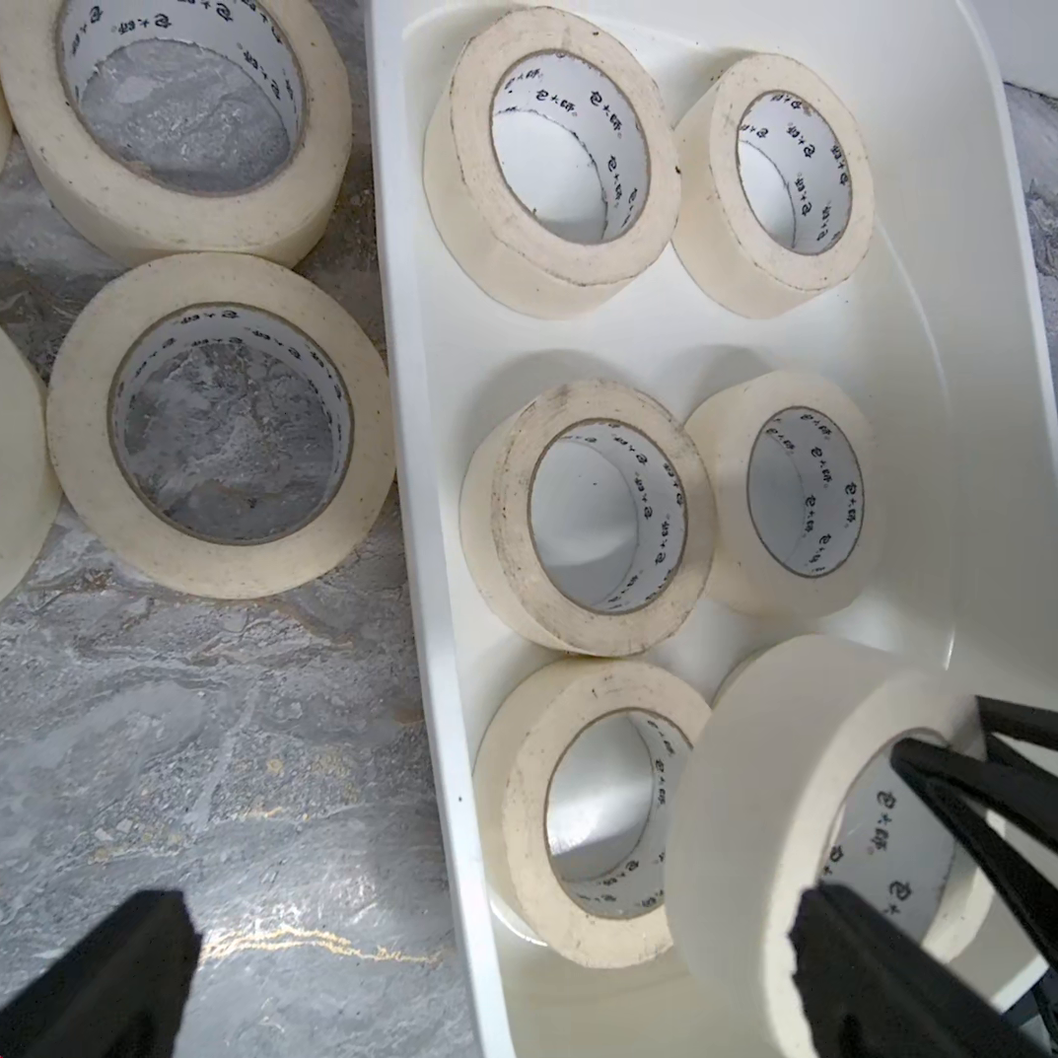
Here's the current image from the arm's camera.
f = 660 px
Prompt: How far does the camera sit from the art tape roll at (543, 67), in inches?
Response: 11.5 inches

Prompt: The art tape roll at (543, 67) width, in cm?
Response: 12.1 centimetres

